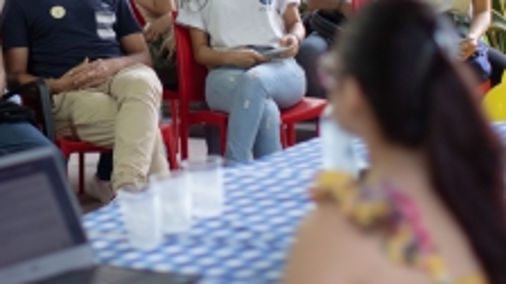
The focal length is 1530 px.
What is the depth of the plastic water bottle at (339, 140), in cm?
325.5
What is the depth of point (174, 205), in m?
2.893
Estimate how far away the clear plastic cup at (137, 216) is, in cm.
279.7
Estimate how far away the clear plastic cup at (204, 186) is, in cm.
304.7
